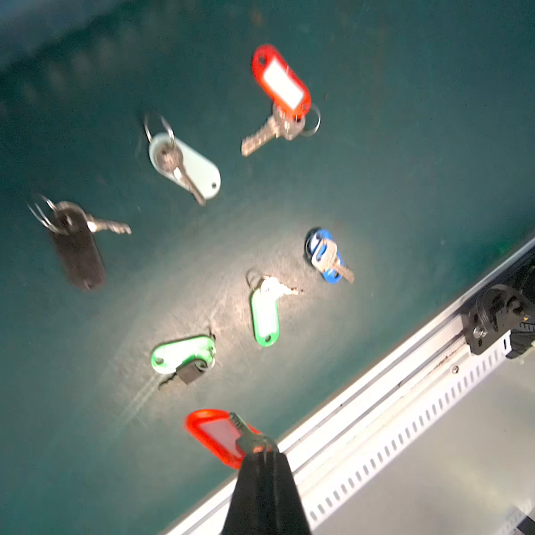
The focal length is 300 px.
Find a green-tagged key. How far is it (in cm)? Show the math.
Location: (272, 288)
Opposite edges: (255, 337), (280, 282)
Apparent size = √((280 - 255)² + (337 - 282)²) = 60 px
Actual size ≈ 4.8 cm
Depth = focal length · actual size / apparent size = 300 · 4.8 / 60 = 24.0 cm
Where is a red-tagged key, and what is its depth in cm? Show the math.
Location: (277, 80)
Opposite edges: (267, 92), (293, 72)
Apparent size = √((293 - 267)² + (92 - 72)²) = 33 px
Actual size ≈ 2.3 cm
Depth = focal length · actual size / apparent size = 300 · 2.3 / 33 = 20.9 cm
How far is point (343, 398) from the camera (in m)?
0.313
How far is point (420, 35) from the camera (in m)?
0.240
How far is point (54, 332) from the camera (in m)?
0.198
